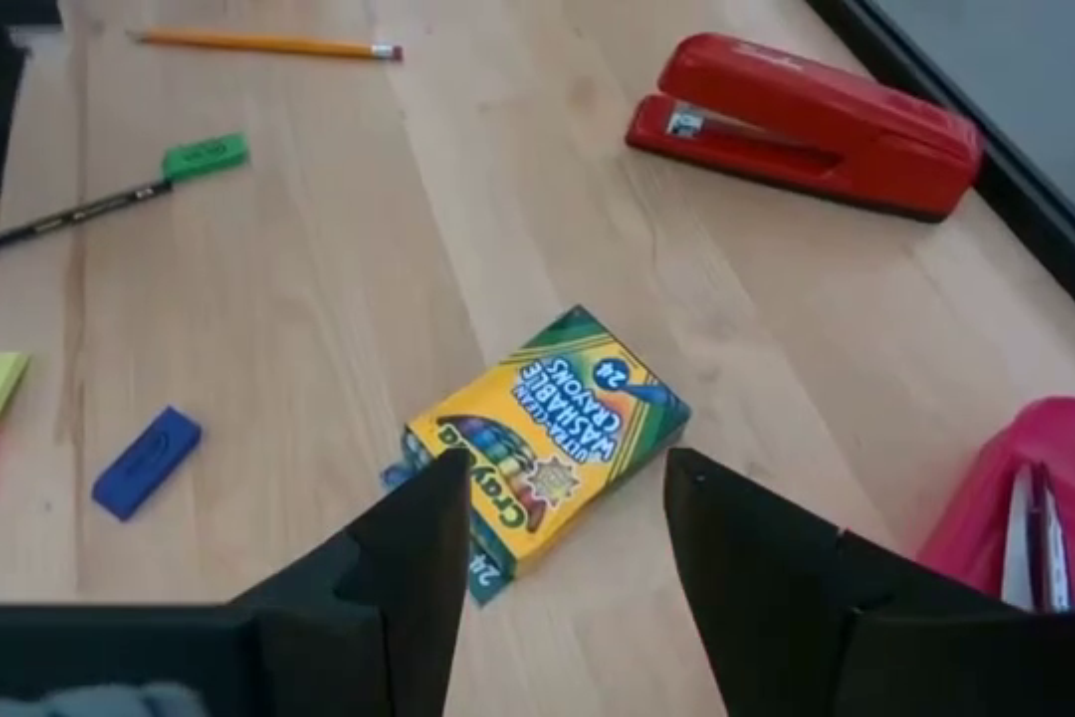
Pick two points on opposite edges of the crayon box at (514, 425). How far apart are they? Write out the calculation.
Physical size ≈ 7.0 cm
Edge pixels: (475, 380), (584, 505)
Size in the image = √((584 - 475)² + (505 - 380)²) = 166 px
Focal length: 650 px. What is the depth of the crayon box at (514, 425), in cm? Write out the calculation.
Distance = focal length × physical size / size in the image = 650 × 7.0 / 166 = 27.4 cm
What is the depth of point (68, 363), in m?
0.32
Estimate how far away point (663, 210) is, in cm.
36.1
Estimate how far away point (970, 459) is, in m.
0.29
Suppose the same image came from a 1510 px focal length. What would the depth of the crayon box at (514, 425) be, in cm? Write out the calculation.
Distance = focal length × physical size / size in the image = 1510 × 7.0 / 166 = 63.7 cm
